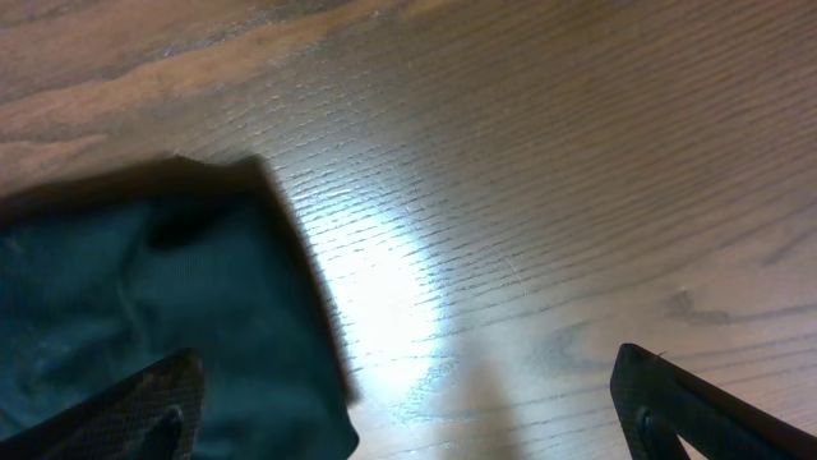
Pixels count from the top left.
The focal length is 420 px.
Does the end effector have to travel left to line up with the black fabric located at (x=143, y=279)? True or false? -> true
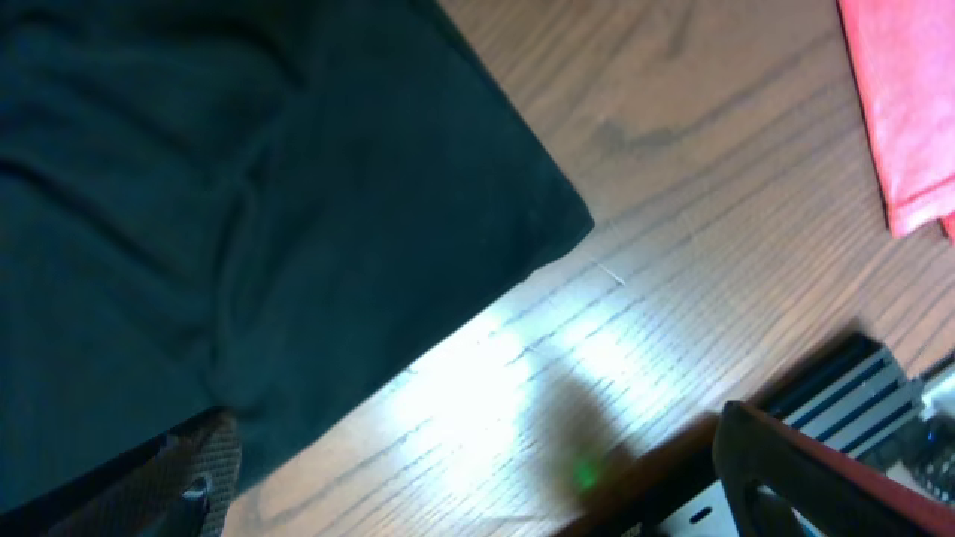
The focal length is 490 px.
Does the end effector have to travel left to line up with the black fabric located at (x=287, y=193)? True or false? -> true
